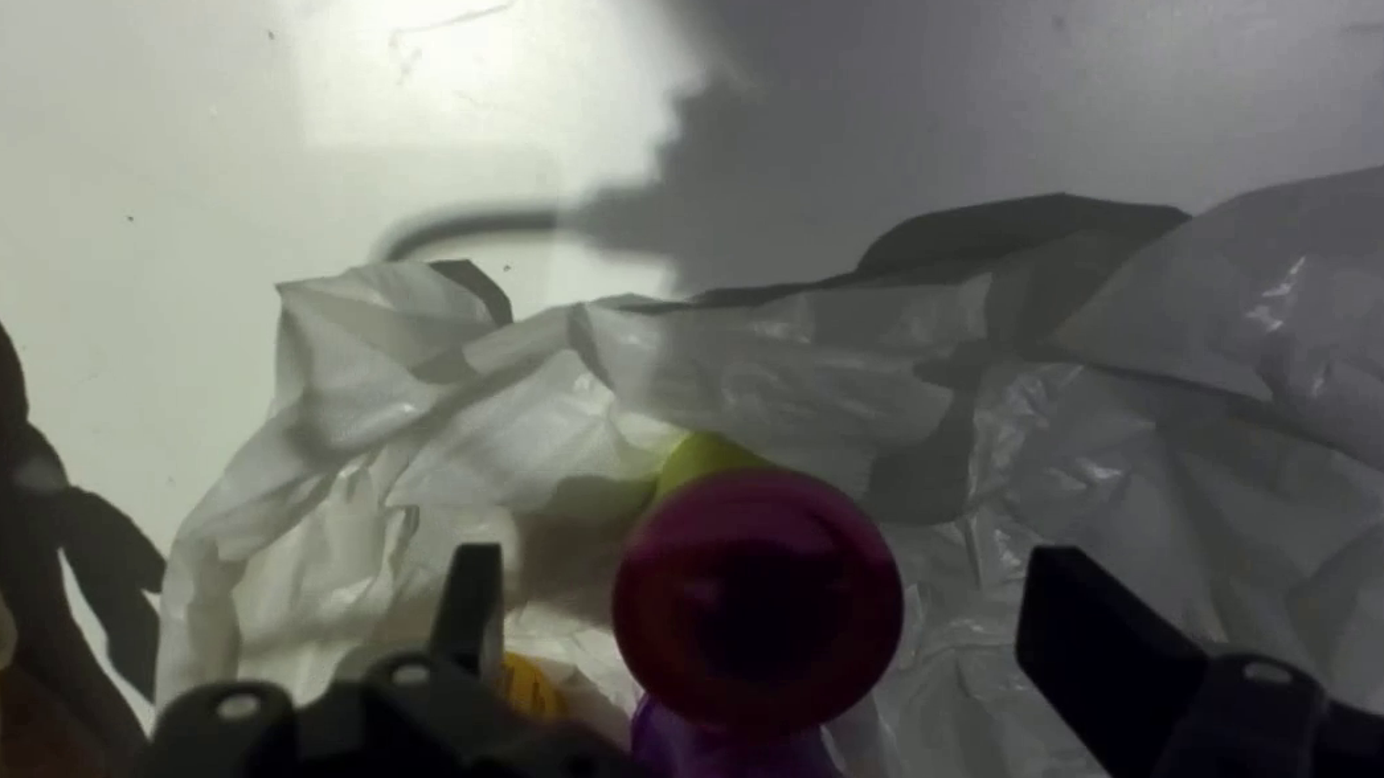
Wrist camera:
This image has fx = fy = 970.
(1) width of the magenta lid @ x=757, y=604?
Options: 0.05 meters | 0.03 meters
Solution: 0.05 meters
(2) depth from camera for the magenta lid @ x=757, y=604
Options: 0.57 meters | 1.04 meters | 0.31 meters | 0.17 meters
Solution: 0.17 meters
